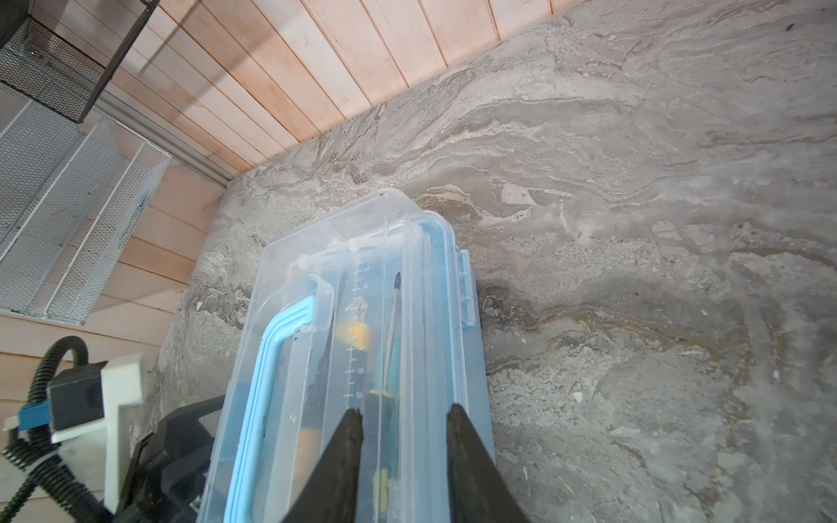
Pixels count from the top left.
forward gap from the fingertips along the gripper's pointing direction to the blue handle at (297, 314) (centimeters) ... 7.9
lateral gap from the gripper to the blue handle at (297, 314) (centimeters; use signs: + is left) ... 5.7
